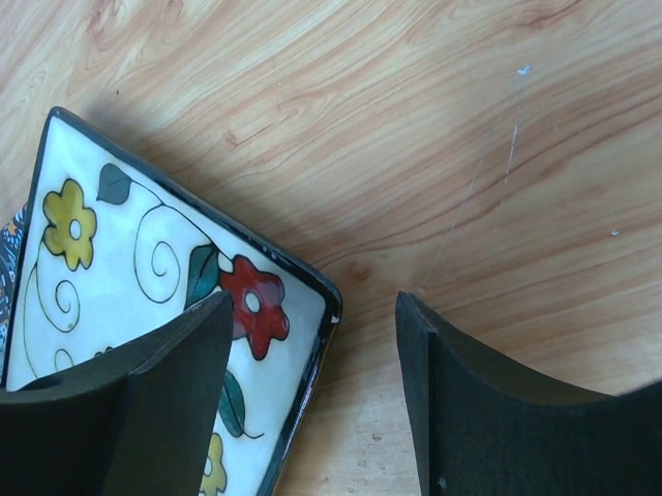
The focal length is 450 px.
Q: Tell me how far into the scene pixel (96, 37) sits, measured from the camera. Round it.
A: Its depth is about 25 centimetres.
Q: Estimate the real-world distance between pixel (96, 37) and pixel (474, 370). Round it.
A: roughly 27 centimetres
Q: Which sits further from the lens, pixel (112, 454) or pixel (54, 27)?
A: Pixel (54, 27) is the more distant one.
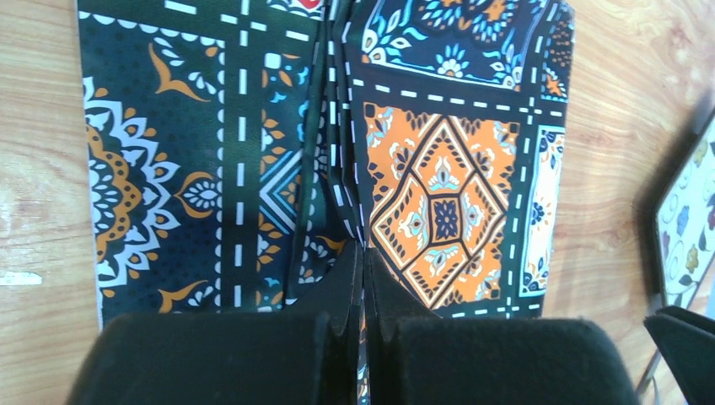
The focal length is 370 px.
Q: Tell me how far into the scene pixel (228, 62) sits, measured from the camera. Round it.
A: Its depth is about 12 centimetres.
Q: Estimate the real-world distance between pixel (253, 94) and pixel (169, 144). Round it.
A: roughly 3 centimetres
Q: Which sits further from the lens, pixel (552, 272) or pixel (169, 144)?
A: Pixel (552, 272) is the more distant one.
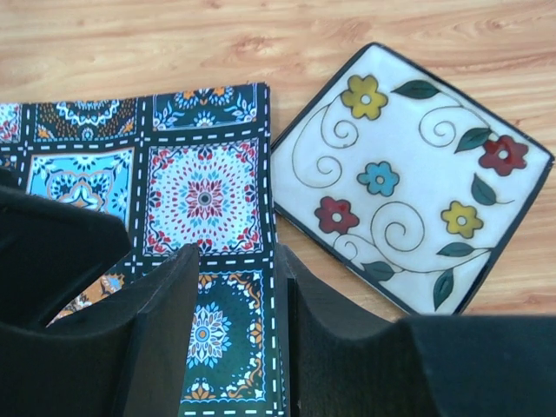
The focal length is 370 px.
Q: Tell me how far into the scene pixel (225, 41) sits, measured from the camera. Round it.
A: Its depth is about 40 centimetres.
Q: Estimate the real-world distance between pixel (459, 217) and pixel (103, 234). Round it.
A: roughly 32 centimetres
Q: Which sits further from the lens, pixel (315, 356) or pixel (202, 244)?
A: Pixel (202, 244) is the more distant one.
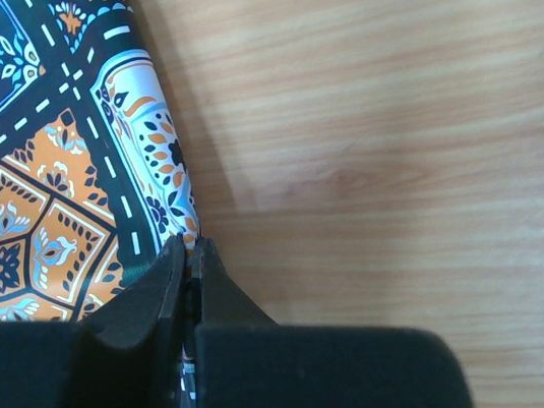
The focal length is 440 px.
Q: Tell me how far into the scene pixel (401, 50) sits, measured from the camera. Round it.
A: Its depth is about 12 centimetres.
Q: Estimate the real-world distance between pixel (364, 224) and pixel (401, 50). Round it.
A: roughly 5 centimetres
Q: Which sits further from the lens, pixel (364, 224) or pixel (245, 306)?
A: Pixel (364, 224) is the more distant one.
